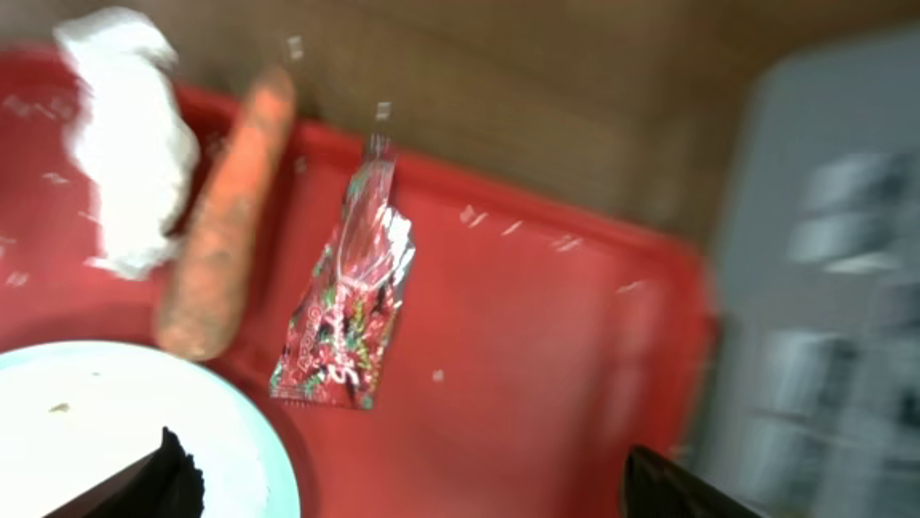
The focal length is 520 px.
Input: Moving the red tray near (460, 480) toward the orange carrot: is that a move to the left or to the right in this view?
Output: left
Input: Quick check: is the orange carrot more than 0.43 in wide? (Y/N)
Output: Y
Input: Vertically in the image, from the red tray near (460, 480) to the orange carrot: up or down?
Output: up
